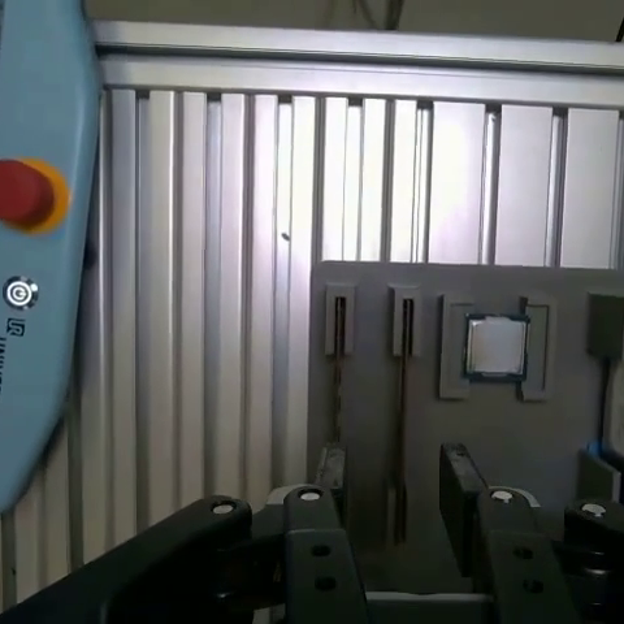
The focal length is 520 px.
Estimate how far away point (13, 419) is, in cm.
26.4
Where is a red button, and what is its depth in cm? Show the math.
Pixel: (16, 194)
Edge pixels: (7, 222), (26, 164)
Span in pixels = √((26 - 7)² + (222 - 164)²) = 61 px
Actual span ≈ 2.8 cm
Distance from the camera = focal length × actual span / span in pixels = 520 × 2.8 / 61 = 23.9 cm
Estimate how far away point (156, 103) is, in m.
0.28
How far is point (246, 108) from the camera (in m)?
0.29
